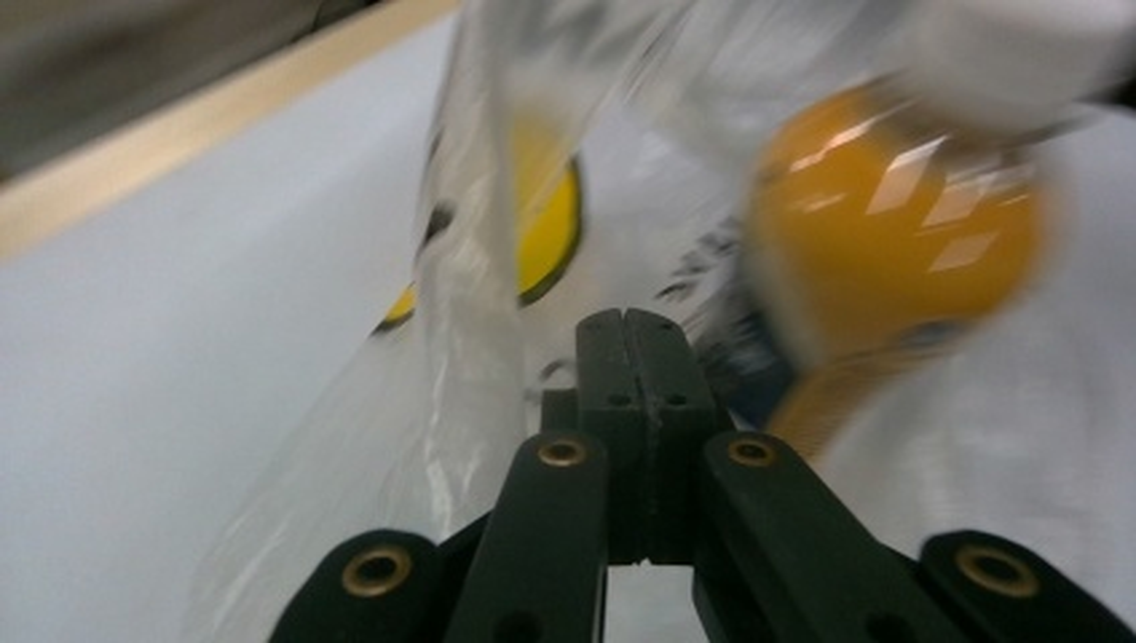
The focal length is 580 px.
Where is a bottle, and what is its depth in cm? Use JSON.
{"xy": [896, 234], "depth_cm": 10.5}
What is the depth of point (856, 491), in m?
0.229
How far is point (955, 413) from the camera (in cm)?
24.6
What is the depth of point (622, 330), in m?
0.111
